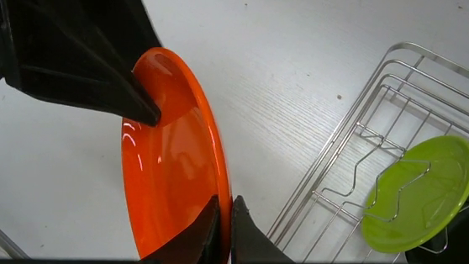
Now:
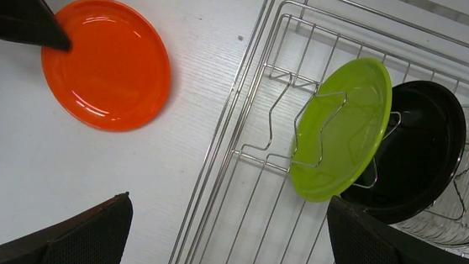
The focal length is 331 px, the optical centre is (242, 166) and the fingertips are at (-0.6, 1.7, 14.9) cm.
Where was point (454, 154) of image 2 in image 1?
out of view
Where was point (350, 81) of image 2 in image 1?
[436, 153]
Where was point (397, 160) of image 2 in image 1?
[468, 234]
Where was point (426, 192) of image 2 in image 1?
out of view
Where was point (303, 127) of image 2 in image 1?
[382, 185]
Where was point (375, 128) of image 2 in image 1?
[452, 201]
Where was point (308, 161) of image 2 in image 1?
[382, 215]
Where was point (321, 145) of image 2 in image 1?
[398, 203]
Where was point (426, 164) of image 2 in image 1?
out of view
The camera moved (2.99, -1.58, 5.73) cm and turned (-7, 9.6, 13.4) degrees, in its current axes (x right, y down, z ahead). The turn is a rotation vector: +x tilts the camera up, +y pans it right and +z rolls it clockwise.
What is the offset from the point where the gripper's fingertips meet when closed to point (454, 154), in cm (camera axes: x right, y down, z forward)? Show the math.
In image 1: out of view, so can't triangulate
Estimated depth ≈ 26.8 cm
Right of the camera ≈ 17.4 cm
Down from the camera ≈ -1.0 cm
Offset = (right, down, depth) - fingertips = (17.4, -1.0, 26.8) - (-0.6, 1.7, 14.9) = (18.0, -2.7, 11.9) cm
Between the fingers? no
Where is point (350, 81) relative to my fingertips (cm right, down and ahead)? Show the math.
In image 1: (436, 153)
Lens distortion: small
Corrected for the turn = (436, 153) rotated by (7, -9.6, -13.4) degrees = (359, 79)
Parallax in x = 359 - 350 = 9 px, too small to triangulate
Estimated depth ≈ 32.9 cm
Right of the camera ≈ 10.8 cm
Down from the camera ≈ -8.6 cm
Offset = (right, down, depth) - fingertips = (10.8, -8.6, 32.9) - (-0.6, 1.7, 14.9) = (11.4, -10.3, 18.0) cm
Between the fingers? no
